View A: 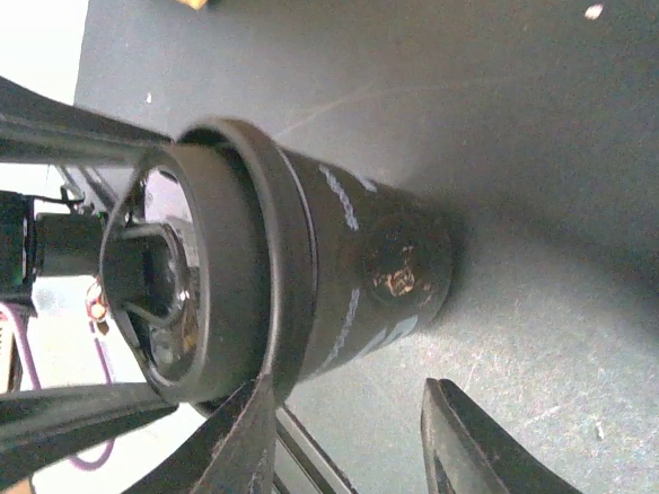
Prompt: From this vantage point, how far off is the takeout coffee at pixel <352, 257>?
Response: 12.2 cm

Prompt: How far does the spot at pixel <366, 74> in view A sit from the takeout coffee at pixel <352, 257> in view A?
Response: 12.7 cm

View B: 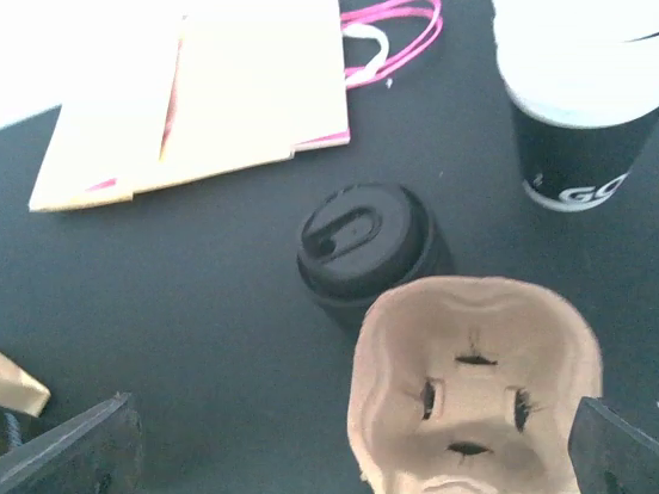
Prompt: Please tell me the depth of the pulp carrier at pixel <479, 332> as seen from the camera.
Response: 22.7 cm

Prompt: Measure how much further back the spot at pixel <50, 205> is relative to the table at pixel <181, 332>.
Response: 9.9 cm

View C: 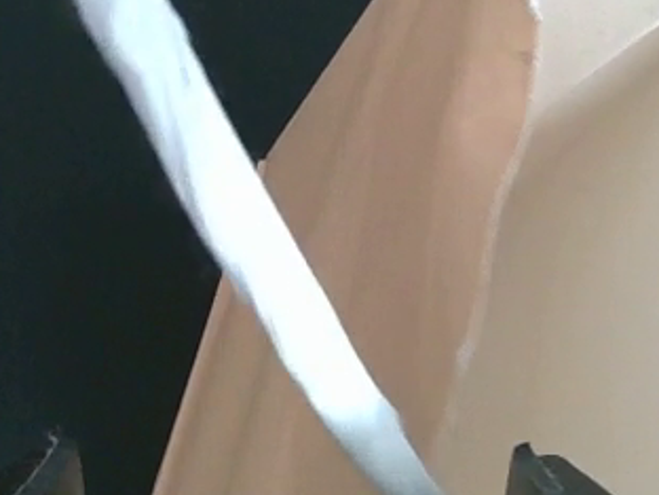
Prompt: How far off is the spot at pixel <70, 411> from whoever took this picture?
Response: 32.4 cm

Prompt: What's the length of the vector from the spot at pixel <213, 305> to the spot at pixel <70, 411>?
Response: 7.1 cm

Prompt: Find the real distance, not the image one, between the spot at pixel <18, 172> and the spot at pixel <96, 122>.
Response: 4.0 cm

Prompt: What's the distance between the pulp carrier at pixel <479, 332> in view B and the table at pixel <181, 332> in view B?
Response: 22.6 cm

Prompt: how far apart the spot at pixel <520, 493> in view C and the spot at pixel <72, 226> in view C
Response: 28.0 cm

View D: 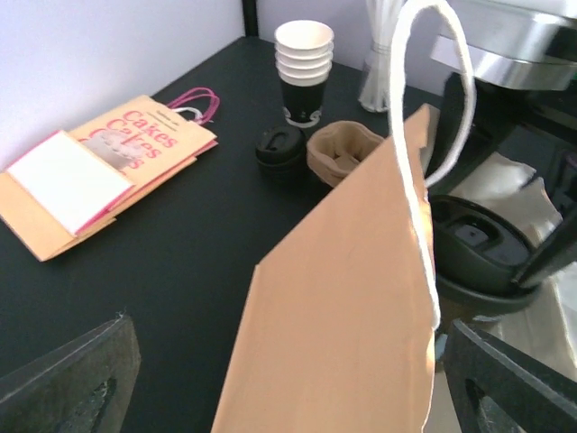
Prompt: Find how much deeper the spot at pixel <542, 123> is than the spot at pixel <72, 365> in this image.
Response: 13.1 cm

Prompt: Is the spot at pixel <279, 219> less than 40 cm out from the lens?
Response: no

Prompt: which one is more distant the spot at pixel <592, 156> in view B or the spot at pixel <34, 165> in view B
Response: the spot at pixel <34, 165> in view B

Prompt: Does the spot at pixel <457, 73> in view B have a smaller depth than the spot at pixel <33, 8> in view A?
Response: yes

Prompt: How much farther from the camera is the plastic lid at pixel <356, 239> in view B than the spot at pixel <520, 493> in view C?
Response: 17.2 cm

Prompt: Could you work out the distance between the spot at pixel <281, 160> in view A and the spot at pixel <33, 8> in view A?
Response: 65.6 cm

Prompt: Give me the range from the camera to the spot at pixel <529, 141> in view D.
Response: 61.6 cm

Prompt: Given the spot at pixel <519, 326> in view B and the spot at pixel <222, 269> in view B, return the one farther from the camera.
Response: the spot at pixel <222, 269> in view B

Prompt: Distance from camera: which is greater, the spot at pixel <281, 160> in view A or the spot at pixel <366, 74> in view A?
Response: the spot at pixel <366, 74> in view A

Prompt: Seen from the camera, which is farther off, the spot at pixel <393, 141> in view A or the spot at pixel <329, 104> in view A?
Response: the spot at pixel <329, 104> in view A

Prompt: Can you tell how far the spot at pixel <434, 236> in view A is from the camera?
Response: 16.5 cm

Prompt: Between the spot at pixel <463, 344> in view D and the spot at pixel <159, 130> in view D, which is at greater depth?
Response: the spot at pixel <159, 130> in view D

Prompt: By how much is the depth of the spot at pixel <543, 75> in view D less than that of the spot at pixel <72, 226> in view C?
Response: 21.9 cm

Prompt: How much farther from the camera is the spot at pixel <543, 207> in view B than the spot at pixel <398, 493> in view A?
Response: 10.7 cm

